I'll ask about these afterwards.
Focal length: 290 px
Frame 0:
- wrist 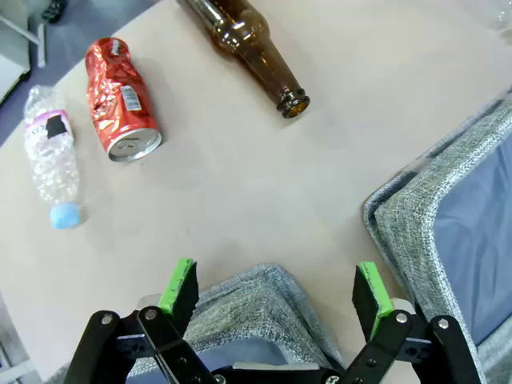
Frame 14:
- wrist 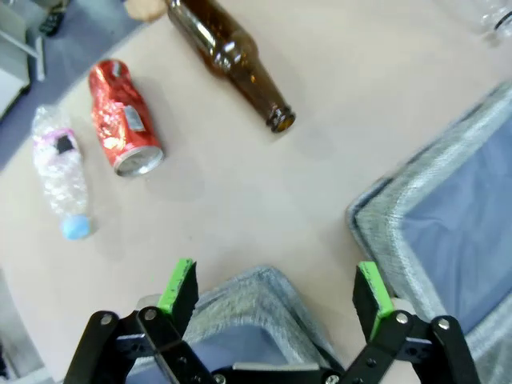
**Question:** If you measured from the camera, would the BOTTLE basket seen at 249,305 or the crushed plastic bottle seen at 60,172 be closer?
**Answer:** BOTTLE basket

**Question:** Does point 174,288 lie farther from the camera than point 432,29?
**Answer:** no

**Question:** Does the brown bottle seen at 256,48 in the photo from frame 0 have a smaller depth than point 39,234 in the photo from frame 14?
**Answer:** yes

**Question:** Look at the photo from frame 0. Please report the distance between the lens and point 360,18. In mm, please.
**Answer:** 243

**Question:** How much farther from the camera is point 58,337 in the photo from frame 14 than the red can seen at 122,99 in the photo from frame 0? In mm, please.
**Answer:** 78

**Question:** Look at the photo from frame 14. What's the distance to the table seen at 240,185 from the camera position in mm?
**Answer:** 276

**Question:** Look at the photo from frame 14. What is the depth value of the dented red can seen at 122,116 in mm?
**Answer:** 250

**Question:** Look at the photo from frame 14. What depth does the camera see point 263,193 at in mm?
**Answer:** 271

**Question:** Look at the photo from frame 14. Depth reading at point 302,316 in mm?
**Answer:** 251

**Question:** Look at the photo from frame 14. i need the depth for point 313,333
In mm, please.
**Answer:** 247

